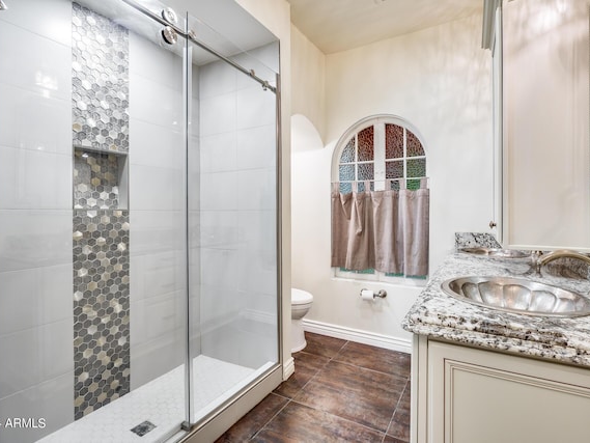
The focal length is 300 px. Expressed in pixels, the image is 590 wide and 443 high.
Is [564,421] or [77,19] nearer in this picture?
[564,421]

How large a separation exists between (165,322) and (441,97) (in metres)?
2.79

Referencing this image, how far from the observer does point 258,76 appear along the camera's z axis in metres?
2.07

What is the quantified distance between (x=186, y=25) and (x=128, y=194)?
1.10 m

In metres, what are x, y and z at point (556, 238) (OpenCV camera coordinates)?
(0.98, 0.06, 1.10)

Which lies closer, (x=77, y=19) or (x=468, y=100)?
(x=77, y=19)

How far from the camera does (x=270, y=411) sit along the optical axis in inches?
71.4

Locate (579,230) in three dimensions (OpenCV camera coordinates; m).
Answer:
(1.06, 0.03, 1.09)

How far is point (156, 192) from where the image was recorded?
2104 millimetres

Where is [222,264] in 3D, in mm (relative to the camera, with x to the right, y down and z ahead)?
(-535, 315, 2244)

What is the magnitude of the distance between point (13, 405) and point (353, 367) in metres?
1.97

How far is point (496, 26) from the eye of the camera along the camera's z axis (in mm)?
1314

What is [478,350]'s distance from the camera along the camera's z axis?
78cm

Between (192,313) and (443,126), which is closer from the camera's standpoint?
(192,313)

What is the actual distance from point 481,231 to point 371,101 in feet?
4.87

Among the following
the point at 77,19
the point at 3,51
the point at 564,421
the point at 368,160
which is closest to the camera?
the point at 564,421

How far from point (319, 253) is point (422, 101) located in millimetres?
1673

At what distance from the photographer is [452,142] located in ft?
7.95

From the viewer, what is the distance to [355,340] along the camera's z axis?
2.79 m

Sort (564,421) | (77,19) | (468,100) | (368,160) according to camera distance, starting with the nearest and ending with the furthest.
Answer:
(564,421) < (77,19) < (468,100) < (368,160)

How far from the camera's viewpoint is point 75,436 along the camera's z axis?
165 cm

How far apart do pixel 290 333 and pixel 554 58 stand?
2.22 metres

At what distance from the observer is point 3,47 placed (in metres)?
1.46
